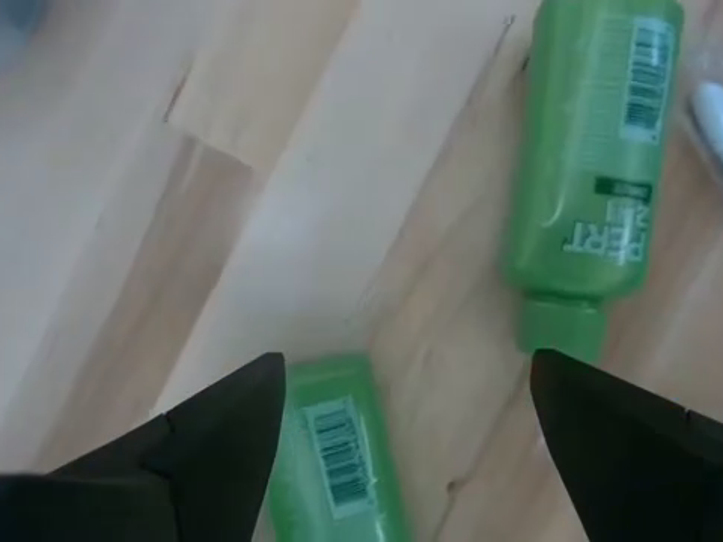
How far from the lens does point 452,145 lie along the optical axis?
0.15m

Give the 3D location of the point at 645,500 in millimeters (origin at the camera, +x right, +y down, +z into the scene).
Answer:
(41, 34, 70)

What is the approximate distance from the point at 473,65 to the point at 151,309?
5.02 inches

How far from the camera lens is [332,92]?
0.503ft

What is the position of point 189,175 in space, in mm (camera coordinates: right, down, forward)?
(-55, -30, 156)

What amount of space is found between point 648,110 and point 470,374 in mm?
88

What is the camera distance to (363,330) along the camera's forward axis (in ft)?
0.50

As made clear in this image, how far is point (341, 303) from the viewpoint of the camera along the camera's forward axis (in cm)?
15.3

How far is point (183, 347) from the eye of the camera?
0.513ft

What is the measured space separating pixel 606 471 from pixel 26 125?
187mm

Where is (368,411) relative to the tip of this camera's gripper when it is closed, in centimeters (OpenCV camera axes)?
(-1.0, 1.8, 2.3)

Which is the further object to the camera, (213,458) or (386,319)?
(386,319)

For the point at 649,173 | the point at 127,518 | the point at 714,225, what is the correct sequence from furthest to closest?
the point at 714,225, the point at 649,173, the point at 127,518

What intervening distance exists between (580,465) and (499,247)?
0.252 ft

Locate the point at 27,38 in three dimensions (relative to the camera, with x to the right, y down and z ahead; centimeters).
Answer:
(-10.7, -7.5, 15.7)

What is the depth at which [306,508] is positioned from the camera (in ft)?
0.42

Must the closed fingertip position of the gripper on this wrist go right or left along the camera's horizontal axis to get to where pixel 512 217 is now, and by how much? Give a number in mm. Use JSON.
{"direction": "right", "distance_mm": 30}

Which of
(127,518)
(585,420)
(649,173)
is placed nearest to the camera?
(127,518)

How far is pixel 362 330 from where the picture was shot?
0.502ft

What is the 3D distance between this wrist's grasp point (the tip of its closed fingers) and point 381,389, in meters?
0.05

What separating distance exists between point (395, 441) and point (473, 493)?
0.096 feet

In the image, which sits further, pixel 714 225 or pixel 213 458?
pixel 714 225

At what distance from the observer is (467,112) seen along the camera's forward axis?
0.495ft

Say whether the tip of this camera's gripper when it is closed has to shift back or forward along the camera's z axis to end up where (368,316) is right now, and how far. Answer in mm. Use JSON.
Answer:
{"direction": "forward", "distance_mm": 44}

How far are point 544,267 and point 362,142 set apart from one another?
6.7 cm

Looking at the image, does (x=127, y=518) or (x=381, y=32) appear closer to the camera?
(x=127, y=518)

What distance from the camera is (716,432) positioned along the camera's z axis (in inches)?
2.63
